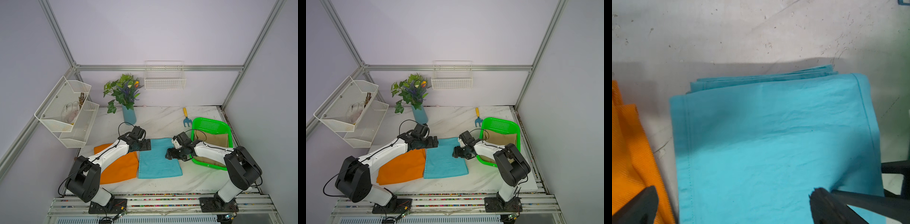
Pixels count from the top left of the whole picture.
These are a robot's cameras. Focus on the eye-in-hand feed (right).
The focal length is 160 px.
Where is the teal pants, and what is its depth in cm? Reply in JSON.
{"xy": [758, 151], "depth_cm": 16.6}
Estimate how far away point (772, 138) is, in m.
0.17
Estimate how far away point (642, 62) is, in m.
0.17
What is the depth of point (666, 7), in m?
0.17
